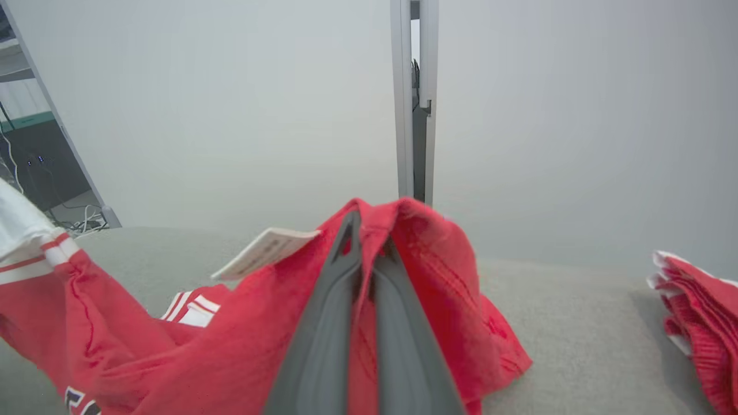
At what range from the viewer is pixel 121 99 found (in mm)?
712

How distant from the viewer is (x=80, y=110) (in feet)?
2.49

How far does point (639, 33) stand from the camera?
1.384ft

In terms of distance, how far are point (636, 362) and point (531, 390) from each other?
92mm

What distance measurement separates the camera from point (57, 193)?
159.9 cm

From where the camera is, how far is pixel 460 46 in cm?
50.0

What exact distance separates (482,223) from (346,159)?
0.34 metres

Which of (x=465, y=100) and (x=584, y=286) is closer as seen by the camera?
(x=584, y=286)

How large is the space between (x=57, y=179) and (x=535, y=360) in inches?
95.28

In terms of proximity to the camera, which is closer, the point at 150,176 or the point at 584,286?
the point at 584,286

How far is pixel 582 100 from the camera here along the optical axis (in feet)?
1.59

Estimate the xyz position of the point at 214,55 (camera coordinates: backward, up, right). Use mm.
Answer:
(-603, 324, -330)

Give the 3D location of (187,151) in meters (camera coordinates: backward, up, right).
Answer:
(-0.742, 0.142, -0.474)

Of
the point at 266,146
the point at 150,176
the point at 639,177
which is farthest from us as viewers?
the point at 150,176

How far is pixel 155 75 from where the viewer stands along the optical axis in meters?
0.66

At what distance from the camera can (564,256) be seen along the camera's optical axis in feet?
2.06

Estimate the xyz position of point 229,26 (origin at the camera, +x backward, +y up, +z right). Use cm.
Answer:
(-56.9, 36.5, -28.0)

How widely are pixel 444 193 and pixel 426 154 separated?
10.0 centimetres

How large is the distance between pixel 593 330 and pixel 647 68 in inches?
18.65

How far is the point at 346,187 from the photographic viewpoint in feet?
2.24

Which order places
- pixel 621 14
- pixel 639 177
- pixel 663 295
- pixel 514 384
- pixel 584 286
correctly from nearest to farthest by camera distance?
pixel 514 384 < pixel 663 295 < pixel 584 286 < pixel 621 14 < pixel 639 177

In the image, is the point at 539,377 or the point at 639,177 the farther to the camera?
the point at 639,177

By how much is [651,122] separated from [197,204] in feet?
3.50
